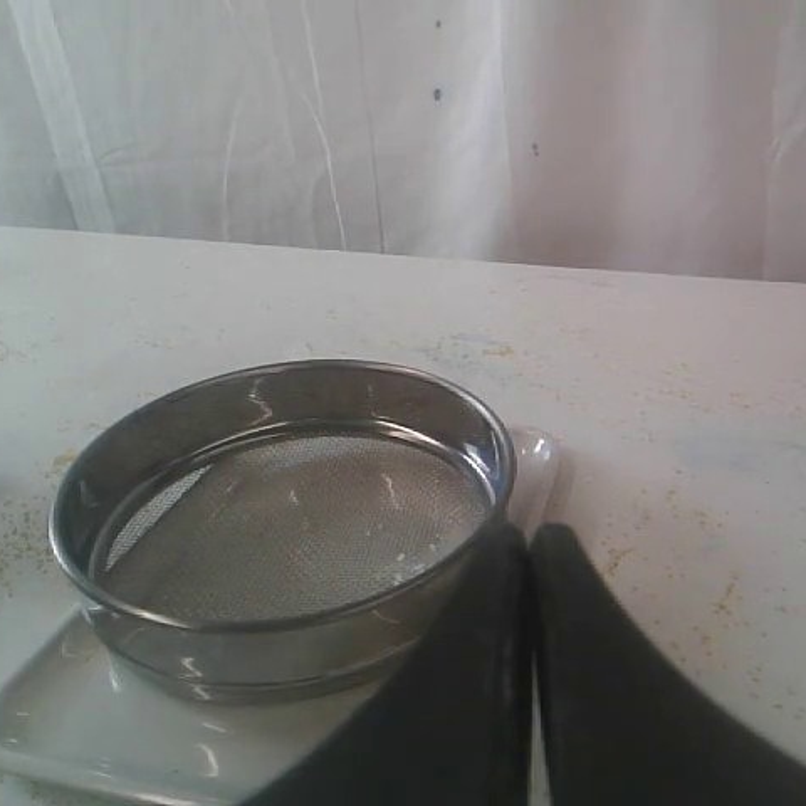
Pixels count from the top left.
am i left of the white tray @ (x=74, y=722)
no

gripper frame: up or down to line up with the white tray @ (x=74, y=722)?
Shift down.

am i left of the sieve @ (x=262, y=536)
no

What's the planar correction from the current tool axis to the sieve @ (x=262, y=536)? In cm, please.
Move 12.5 cm left and 15.2 cm down.

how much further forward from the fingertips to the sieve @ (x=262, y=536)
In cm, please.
The sieve @ (x=262, y=536): 26.5 cm.

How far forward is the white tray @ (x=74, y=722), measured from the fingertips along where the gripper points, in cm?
16.0 cm more.

